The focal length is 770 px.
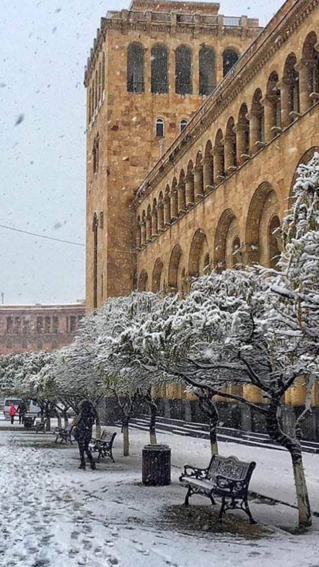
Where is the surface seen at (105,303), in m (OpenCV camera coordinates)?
(-2.71, 0.98, 38.53)

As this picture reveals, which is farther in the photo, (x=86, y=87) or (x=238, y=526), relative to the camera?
(x=86, y=87)

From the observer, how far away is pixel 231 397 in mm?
12633

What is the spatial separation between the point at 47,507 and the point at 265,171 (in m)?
17.8

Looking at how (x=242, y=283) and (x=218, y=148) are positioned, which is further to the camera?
(x=218, y=148)

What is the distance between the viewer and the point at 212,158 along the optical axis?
1411 inches

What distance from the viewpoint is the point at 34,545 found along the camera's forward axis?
9.41 m

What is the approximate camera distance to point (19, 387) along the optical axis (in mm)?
41562

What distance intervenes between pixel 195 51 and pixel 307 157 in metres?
32.1

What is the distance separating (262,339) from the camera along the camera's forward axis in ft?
36.7

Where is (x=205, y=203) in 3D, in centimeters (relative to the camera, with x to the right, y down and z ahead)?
(212, -370, 3569)

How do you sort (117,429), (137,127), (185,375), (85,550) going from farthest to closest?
1. (137,127)
2. (117,429)
3. (185,375)
4. (85,550)

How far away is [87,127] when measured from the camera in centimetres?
6384

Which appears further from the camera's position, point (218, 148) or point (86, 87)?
point (86, 87)

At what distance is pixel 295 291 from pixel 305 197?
1.13 metres

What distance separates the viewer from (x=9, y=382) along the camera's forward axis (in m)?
53.7

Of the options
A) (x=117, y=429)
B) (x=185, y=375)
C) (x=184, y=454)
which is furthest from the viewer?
(x=117, y=429)

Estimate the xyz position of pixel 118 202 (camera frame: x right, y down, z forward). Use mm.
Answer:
(-2767, -5524, 52719)

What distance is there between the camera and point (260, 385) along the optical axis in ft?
36.5

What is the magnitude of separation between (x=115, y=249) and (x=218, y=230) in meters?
19.6

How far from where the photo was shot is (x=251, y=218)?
95.9 feet

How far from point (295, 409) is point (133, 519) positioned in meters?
13.7

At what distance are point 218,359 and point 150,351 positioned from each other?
4.03 feet
